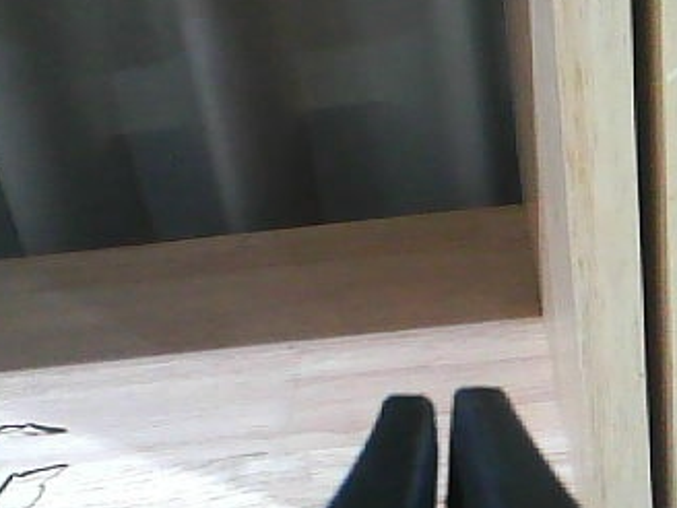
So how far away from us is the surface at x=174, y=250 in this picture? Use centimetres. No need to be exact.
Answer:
It's about 60 cm away.
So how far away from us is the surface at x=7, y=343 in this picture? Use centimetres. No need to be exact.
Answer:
It's about 53 cm away.
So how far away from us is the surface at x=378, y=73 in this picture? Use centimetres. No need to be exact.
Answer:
It's about 63 cm away.
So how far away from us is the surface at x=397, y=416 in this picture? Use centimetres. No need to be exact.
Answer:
It's about 11 cm away.
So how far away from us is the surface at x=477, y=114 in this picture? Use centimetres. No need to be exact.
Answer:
It's about 64 cm away.
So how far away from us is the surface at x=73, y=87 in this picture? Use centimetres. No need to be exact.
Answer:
It's about 65 cm away.
